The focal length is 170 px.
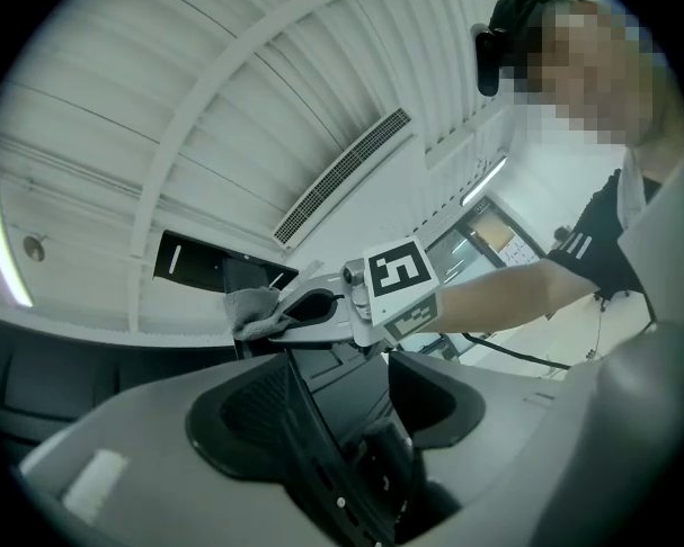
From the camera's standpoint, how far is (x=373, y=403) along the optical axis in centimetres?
37.8

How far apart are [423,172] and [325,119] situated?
1050mm

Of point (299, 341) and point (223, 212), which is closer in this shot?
point (299, 341)

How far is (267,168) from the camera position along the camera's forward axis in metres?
1.08

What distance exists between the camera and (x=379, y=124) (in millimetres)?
957

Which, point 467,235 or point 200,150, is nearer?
point 200,150

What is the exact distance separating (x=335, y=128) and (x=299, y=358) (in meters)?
1.48

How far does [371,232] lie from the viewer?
8.171 feet

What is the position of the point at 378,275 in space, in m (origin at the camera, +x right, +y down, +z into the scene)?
(0.035, 0.002, 0.165)

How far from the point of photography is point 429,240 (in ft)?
11.14

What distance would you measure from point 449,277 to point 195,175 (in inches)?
161.27

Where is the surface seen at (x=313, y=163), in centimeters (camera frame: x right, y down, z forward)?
(-22.7, -89.6, 123.4)

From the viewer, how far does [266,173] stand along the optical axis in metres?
1.11

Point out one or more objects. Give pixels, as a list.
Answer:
- black mounting rail (318, 460)

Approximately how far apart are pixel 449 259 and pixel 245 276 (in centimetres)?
394.4

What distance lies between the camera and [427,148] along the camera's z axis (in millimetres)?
1596

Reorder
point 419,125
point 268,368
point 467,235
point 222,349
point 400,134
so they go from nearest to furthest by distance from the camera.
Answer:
point 268,368
point 222,349
point 400,134
point 419,125
point 467,235

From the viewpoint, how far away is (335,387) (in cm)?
34.4
